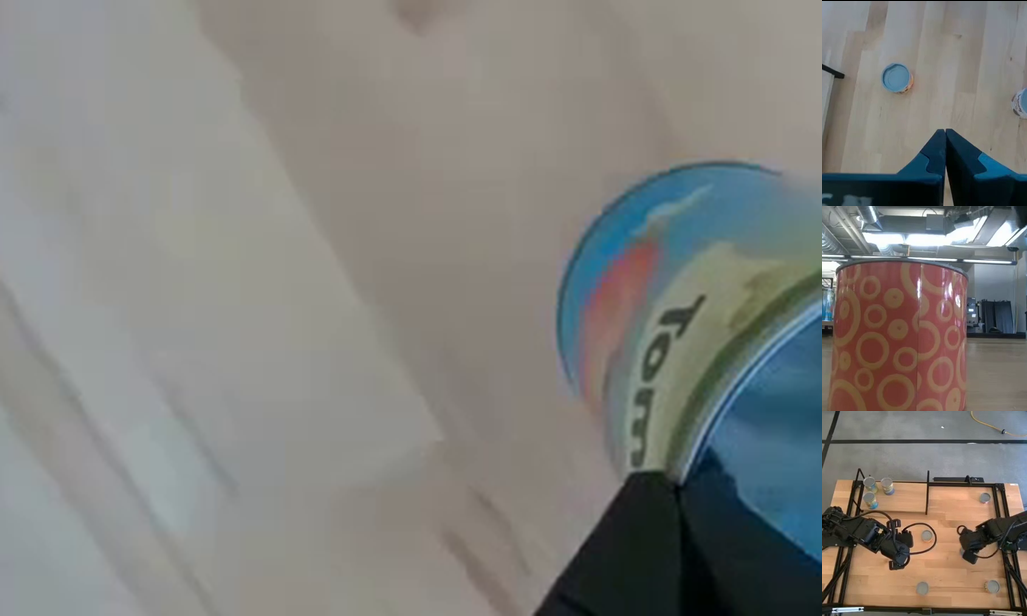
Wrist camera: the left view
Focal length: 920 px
Could you estimate how far the spot at (235,390) is from the camera? Answer: 27.6cm.
depth of the spot at (216,225) Answer: 26.7cm.
Relative to the camera, is the spot at (735,259) farther off than the spot at (632,594)? Answer: Yes.
14cm: is the spot at (286,337) farther than that from the camera? Answer: Yes.
How far away from the viewer does the spot at (133,256) sit? Answer: 27.7cm.
Let me check the distance from the spot at (735,259) to the spot at (235,390). Answer: 17.6cm.
what is distance between the spot at (216,225) and the spot at (501,554) Answer: 12.2cm.
